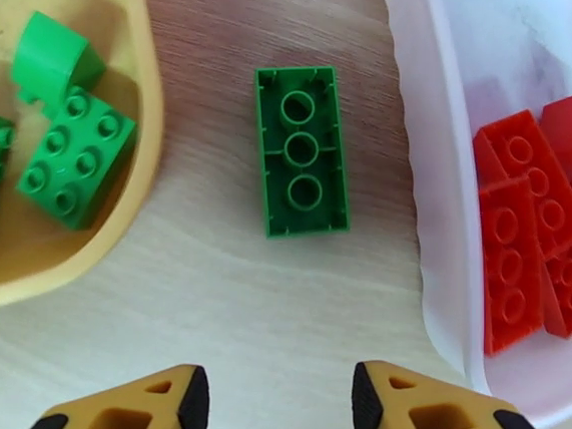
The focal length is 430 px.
State whether the white tub seen at (518,4) lies to the right or left of the green lego seen at (302,152) as seen in the image.

right

Tell me whether the white tub seen at (518,4) needs to go down or up in the image to reach the green lego seen at (302,152).

down

